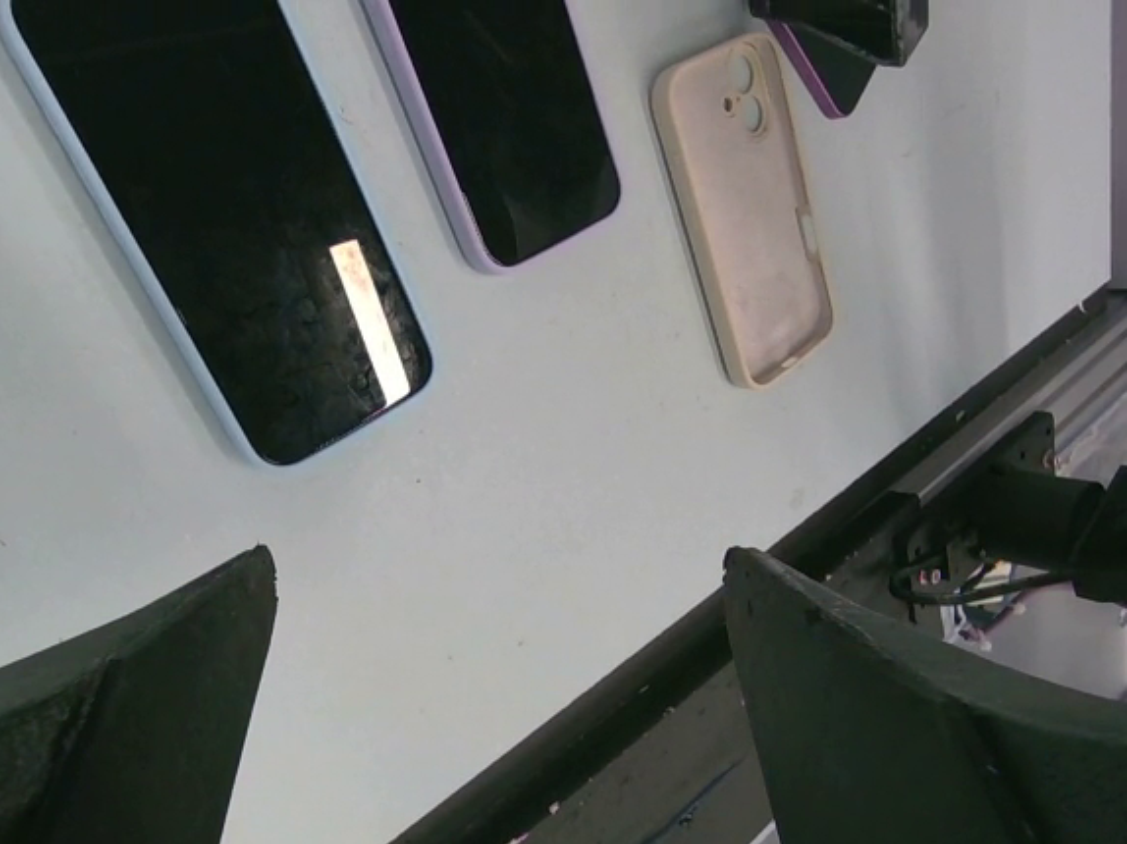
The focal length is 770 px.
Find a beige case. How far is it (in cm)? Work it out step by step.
Location: (737, 171)
Edges: (710, 52), (777, 375)
Size in the image = sqrt((777 - 710)^2 + (375 - 52)^2) = 330 px
True size: about 15.4 cm
Depth = focal length * true size / size in the image = 770 * 15.4 / 330 = 35.9 cm
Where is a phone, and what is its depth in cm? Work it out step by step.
Location: (181, 106)
Edges: (121, 246), (332, 127)
Size in the image = sqrt((332 - 121)^2 + (246 - 127)^2) = 242 px
True size: about 7.2 cm
Depth = focal length * true size / size in the image = 770 * 7.2 / 242 = 22.9 cm
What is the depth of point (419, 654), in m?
0.299
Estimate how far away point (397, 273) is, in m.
0.255
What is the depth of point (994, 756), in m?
0.067
